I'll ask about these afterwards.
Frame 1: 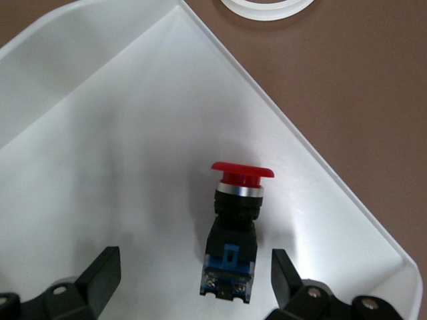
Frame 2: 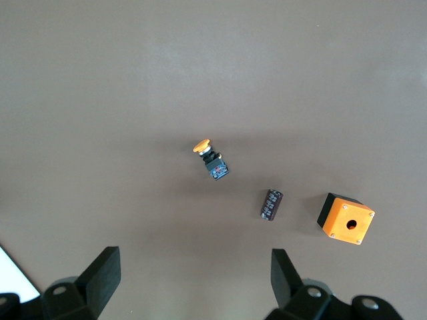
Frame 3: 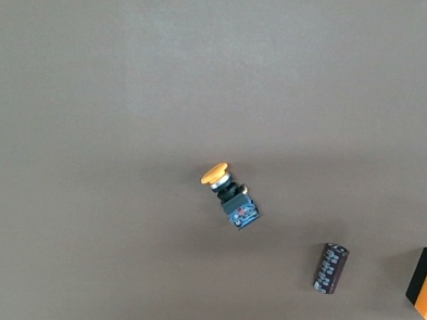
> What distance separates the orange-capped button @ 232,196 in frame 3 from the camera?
51.9 cm.
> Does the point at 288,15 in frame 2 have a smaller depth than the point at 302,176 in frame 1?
Nope.
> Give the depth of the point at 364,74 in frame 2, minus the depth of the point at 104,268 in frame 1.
37.9 cm.
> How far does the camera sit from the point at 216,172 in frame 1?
20.7 cm.
